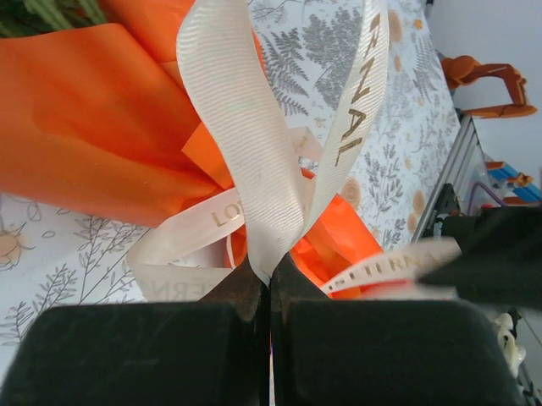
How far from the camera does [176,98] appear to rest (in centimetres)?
18.5

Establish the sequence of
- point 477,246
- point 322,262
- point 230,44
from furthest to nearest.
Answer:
point 322,262, point 477,246, point 230,44

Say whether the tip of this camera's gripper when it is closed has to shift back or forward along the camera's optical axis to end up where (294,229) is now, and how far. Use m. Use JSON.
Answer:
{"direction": "back", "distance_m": 0.040}

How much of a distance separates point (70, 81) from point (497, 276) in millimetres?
215

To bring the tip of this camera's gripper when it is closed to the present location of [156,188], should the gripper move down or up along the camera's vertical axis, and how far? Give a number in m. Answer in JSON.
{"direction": "up", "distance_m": 0.027}

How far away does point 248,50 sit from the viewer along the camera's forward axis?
0.10 metres

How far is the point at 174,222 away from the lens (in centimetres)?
19.3

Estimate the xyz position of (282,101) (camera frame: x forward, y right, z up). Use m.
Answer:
(0.322, 0.014, 0.100)

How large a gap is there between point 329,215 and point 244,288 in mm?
196

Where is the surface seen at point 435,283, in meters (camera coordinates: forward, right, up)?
(0.149, 0.076, -0.036)

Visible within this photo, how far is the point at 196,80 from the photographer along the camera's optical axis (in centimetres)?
9.0

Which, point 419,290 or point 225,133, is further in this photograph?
point 419,290

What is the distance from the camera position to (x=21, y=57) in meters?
0.15

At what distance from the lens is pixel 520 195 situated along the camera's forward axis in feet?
2.48

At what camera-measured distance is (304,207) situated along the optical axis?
0.353 feet

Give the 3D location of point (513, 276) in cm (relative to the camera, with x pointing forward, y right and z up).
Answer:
(13.8, 10.3, -3.1)

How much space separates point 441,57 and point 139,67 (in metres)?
0.67

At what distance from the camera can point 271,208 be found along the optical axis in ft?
0.35

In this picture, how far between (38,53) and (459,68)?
71.8 cm

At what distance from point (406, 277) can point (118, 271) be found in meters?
0.17

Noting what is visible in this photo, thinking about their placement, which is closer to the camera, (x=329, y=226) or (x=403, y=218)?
(x=329, y=226)

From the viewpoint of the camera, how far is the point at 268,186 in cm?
10.3

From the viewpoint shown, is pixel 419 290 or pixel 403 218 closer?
pixel 419 290

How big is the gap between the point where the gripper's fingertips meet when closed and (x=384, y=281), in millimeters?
58

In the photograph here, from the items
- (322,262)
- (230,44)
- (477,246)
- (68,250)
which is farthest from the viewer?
(322,262)

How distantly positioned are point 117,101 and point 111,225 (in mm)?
81

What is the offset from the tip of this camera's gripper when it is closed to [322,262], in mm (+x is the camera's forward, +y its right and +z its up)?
(98, 39, -25)
